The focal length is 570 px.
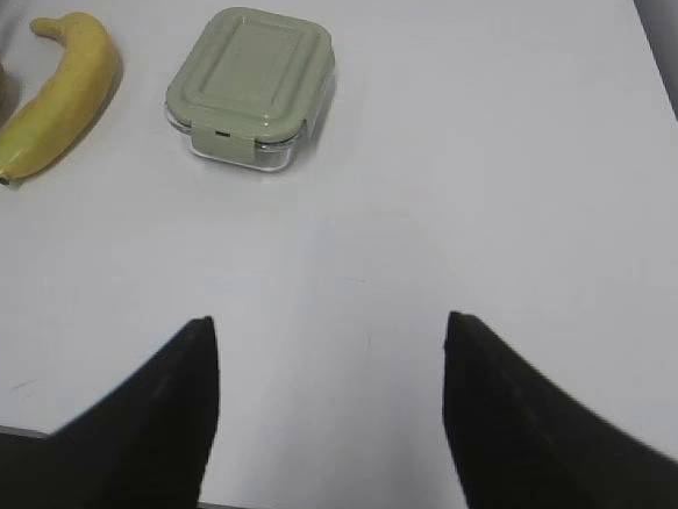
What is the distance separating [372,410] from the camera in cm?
35.1

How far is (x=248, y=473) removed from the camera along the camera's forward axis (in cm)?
32.6

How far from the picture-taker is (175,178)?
43.7cm

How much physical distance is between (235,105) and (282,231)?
9.7cm

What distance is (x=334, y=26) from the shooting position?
1.832 ft

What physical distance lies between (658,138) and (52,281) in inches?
19.66

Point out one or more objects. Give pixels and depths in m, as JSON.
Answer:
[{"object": "lunch box", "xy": [251, 84], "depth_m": 0.418}]

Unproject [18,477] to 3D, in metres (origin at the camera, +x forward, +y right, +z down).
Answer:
(0.067, -0.037, 0.026)

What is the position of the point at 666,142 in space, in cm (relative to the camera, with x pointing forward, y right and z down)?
(50.0, 28.6, -9.8)

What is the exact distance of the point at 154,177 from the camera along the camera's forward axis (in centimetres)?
43.6

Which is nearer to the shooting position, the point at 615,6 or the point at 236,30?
the point at 236,30

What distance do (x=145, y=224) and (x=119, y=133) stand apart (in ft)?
0.318

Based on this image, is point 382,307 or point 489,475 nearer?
point 489,475

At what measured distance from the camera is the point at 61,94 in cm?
42.7

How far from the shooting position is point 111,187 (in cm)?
42.7

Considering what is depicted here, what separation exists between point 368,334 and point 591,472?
31.1 cm

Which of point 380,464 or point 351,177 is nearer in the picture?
point 380,464

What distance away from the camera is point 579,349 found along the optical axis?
0.383m
